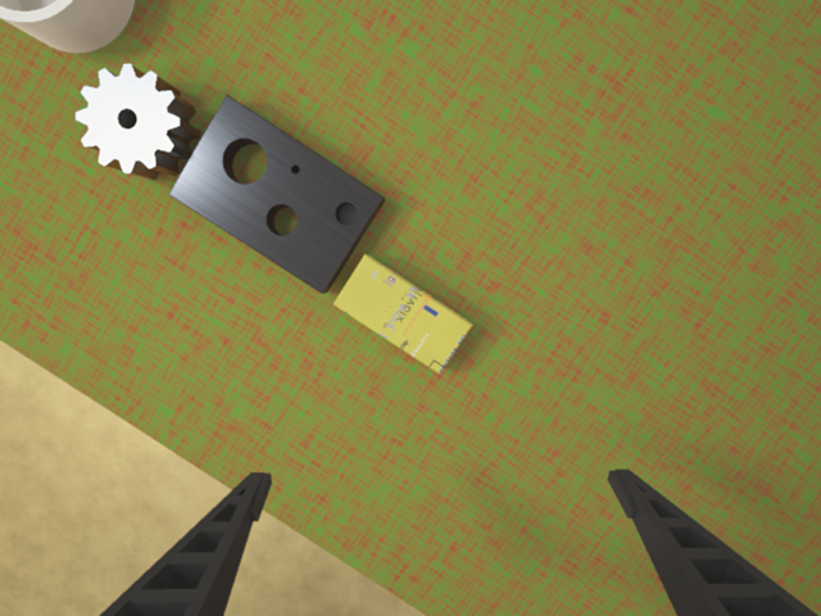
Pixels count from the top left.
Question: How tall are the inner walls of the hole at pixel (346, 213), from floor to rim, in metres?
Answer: 0.010m

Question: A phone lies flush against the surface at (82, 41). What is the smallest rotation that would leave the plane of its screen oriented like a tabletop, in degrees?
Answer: 90 degrees

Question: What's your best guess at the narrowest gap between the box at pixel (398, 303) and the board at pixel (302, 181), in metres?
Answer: 0.007m

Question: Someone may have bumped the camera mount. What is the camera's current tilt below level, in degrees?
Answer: 84 degrees

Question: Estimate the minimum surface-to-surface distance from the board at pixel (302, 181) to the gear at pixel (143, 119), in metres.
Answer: 0.005m

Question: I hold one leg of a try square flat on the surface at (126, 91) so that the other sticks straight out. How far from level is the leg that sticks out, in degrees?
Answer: 90 degrees

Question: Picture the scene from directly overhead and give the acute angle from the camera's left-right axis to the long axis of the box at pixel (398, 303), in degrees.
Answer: 33 degrees

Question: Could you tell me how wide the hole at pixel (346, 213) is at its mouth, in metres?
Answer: 0.011m

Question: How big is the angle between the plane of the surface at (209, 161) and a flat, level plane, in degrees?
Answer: 0 degrees

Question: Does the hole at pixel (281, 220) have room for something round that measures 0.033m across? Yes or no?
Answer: no

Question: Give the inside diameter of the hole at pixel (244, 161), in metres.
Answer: 0.023m

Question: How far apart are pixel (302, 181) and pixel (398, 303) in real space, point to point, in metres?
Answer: 0.077m

